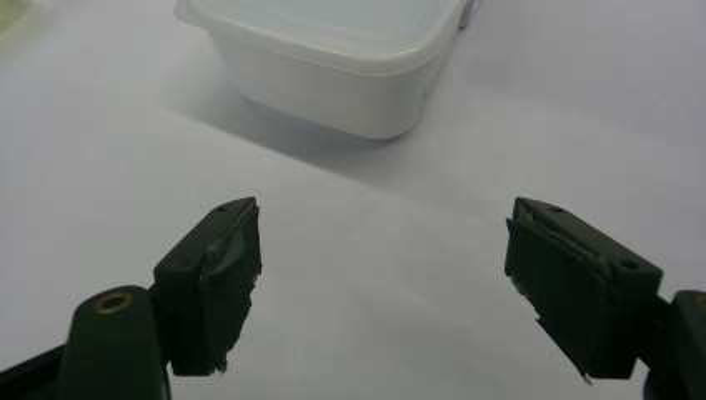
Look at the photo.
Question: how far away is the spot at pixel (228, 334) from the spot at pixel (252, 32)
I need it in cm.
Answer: 12.7cm

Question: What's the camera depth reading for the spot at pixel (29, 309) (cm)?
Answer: 16.9cm

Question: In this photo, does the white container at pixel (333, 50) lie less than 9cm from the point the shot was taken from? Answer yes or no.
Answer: no

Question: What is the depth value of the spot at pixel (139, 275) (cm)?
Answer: 17.4cm

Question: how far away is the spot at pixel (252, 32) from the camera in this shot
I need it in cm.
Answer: 15.4cm

